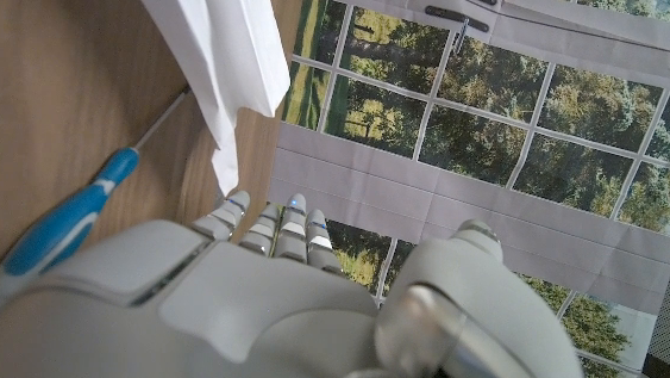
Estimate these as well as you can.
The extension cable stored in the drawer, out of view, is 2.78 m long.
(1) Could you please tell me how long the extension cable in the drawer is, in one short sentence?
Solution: The extension cable is 2.78 m long.
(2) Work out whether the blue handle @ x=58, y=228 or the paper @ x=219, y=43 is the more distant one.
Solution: The paper.
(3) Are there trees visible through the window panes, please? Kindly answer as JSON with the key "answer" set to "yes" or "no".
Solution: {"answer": "yes"}
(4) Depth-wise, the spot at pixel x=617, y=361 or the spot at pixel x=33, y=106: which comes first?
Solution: The spot at pixel x=33, y=106.
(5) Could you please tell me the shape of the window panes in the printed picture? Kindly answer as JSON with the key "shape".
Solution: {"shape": "rectangular"}
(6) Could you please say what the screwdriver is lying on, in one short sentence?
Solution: The screwdriver is lying on a brown wooden surface.
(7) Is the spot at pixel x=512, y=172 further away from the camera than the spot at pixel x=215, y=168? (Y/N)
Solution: Y.
